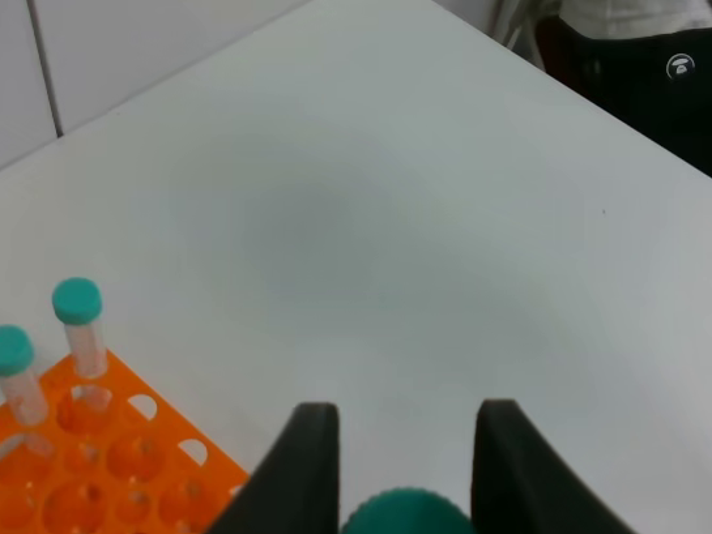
[request] The point at (348, 475) nearer to the lens than the point at (506, 183)? Write 1 for yes and 0 for no.
[reply] 1
[request] how about the point at (524, 377), is it farther than 110 cm from the camera
Write 1 for yes and 0 for no.
[reply] 0
[request] Relative to the camera, is the point at (694, 71) farther off than the point at (435, 470)? Write 1 for yes and 0 for no.
[reply] 1
[request] From this vantage point, how far off is the point at (319, 349)? Reply in plain English.
[reply] Close to 45.0 cm.
[request] From this vantage point, how far off is the point at (229, 424)? Reply in plain English.
[reply] The camera is 41.3 cm from the point at (229, 424).
[request] Work out how far the point at (435, 470) is from the point at (348, 475). Reply in plain English.
[reply] Estimated: 4.6 cm.
[request] need distance the point at (319, 349) to the point at (694, 71)
Reply in plain English.
[reply] 63.3 cm or so.
